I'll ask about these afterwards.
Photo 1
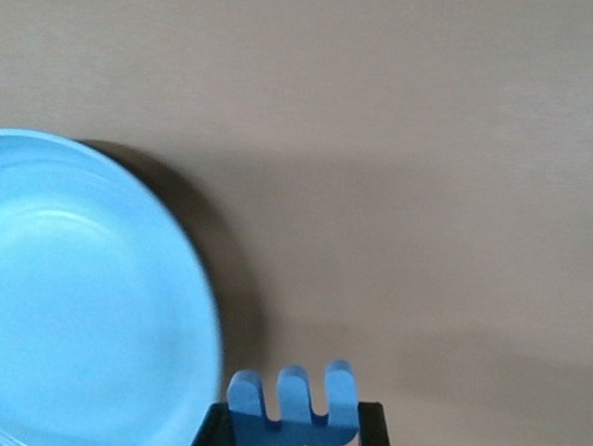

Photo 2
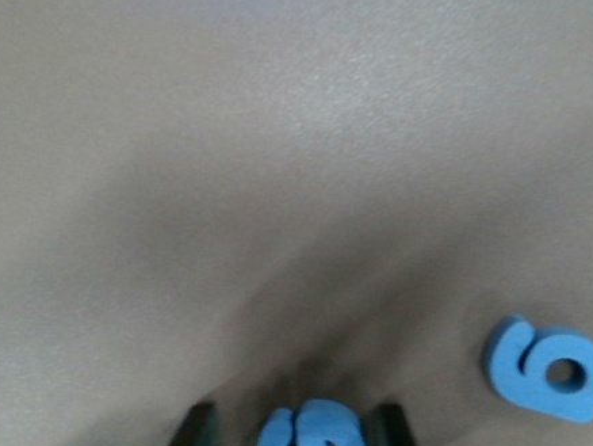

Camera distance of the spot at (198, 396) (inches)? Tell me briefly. Approximately 6.0 inches.
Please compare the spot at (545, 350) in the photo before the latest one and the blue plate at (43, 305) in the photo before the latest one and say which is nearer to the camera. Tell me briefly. The spot at (545, 350) in the photo before the latest one is closer.
